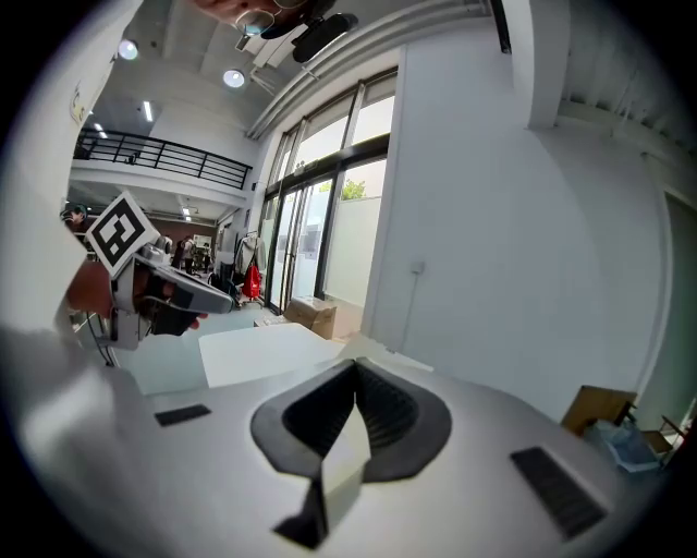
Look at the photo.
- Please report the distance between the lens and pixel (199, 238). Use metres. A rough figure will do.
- 4.41 metres.
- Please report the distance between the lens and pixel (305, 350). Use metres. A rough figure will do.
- 0.73 metres.
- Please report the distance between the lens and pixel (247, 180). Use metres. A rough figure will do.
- 4.45 metres.
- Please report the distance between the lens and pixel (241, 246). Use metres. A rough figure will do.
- 2.92 metres.
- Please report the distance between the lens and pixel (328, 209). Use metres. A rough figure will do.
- 2.22 metres.
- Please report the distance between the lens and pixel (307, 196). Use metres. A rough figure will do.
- 2.71 metres.
